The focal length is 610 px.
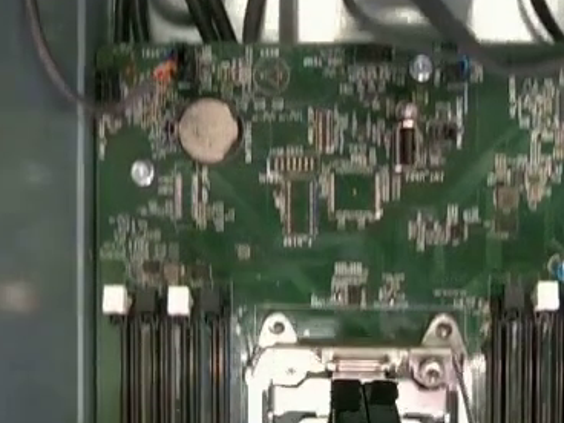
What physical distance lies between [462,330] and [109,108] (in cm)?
13.6

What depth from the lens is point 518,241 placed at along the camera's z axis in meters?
0.199

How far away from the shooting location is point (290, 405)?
204 millimetres

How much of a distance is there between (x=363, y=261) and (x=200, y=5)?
106 millimetres

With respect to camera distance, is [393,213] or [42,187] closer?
[42,187]

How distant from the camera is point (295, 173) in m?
0.206

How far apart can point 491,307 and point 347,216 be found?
57 mm

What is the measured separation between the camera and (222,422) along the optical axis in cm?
21.2

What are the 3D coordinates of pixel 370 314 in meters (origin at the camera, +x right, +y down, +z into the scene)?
(0.030, 0.035, 0.206)

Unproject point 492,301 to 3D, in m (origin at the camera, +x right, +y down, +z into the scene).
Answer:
(0.070, 0.030, 0.200)

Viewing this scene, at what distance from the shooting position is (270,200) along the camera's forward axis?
207mm

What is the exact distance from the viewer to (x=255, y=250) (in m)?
0.209

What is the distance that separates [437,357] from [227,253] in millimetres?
78

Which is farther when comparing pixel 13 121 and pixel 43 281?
pixel 43 281

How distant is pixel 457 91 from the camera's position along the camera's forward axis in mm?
198

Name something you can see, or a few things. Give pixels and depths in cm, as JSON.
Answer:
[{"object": "green board", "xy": [351, 193], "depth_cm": 20.4}]

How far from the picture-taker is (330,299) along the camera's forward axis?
0.679 ft
